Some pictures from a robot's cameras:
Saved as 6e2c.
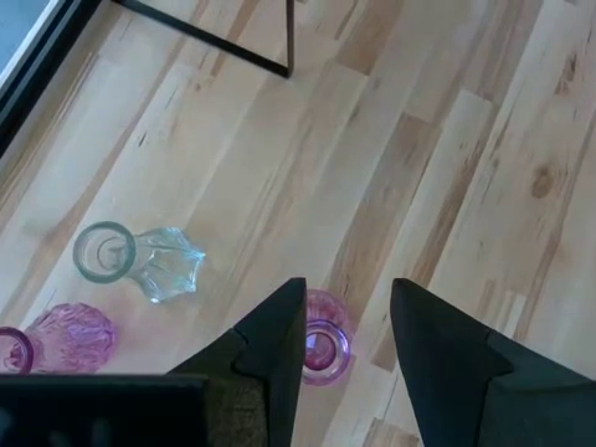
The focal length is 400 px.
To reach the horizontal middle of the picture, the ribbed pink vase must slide right.
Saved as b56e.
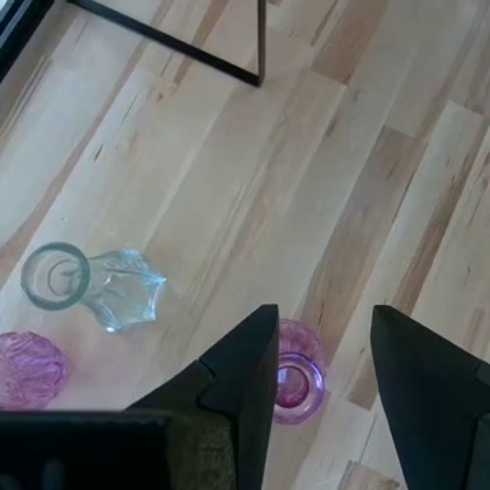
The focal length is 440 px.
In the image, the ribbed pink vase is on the left.
